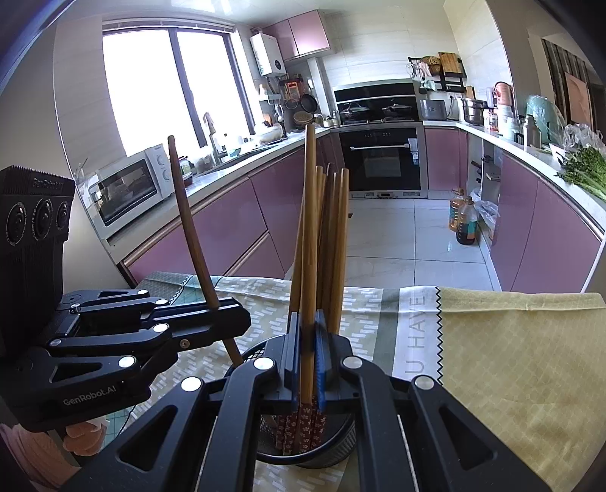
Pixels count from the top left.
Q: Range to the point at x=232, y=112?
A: Around 178.0 cm.
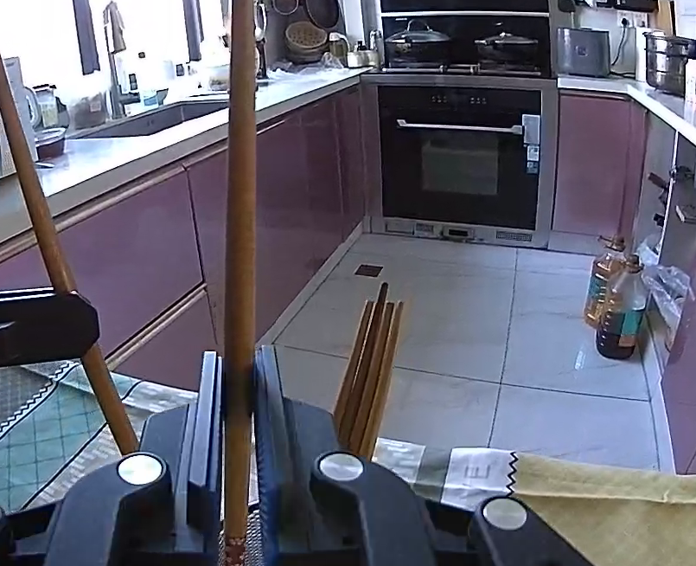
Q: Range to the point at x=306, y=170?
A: Around 186.5 cm.
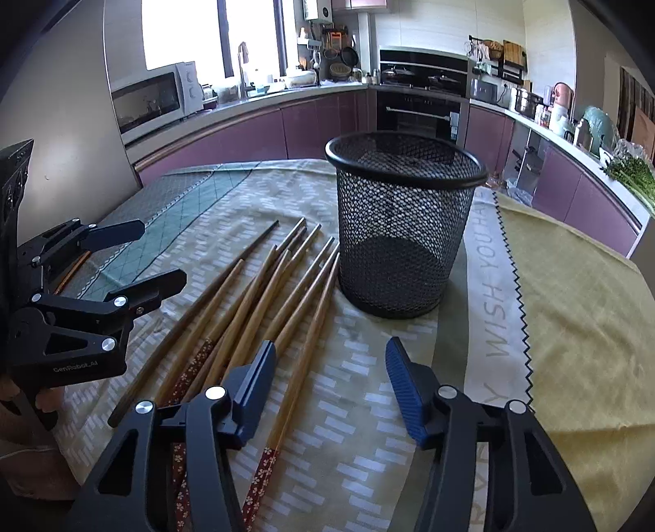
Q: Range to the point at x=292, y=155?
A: Around 111.0 cm.
